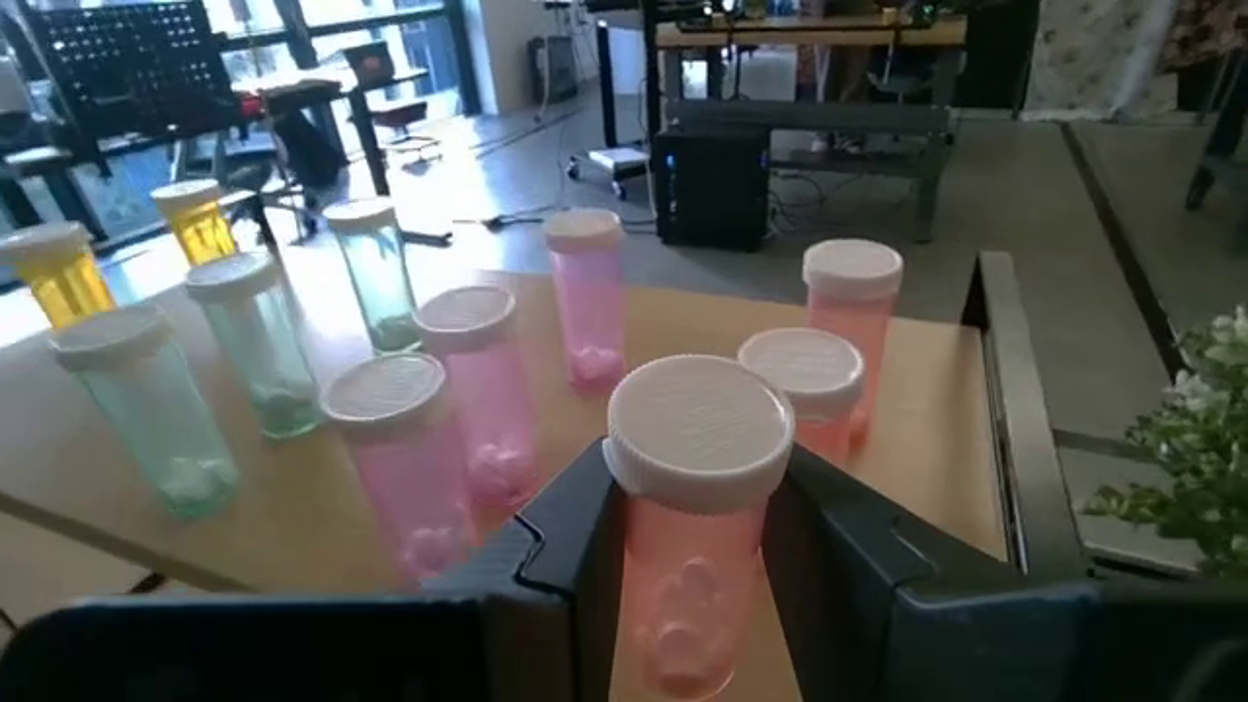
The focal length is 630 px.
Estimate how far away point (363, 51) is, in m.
2.44
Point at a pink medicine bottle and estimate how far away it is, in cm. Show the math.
Location: (387, 410)
Edges: (362, 487), (460, 439)
Apparent span = sqrt((460 - 362)^2 + (487 - 439)^2) = 109 px
Physical span: about 2.4 cm
Distance = focal length * physical span / apparent span = 630 * 2.4 / 109 = 13.9 cm
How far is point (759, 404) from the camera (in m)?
0.09
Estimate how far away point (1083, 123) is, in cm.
398.1
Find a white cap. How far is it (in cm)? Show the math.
Location: (699, 418)
Edges: (608, 418), (791, 449)
Apparent span = sqrt((791 - 608)^2 + (449 - 418)^2) = 186 px
Physical span: about 2.5 cm
Distance = focal length * physical span / apparent span = 630 * 2.5 / 186 = 8.5 cm
